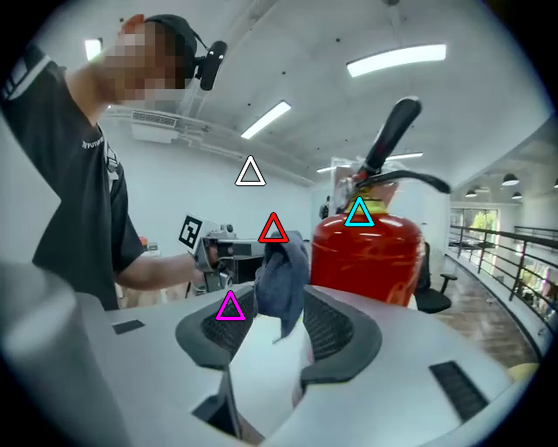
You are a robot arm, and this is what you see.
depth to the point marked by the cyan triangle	0.12 m
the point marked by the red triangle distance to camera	4.69 m
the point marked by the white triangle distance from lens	3.99 m
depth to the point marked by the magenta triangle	0.08 m
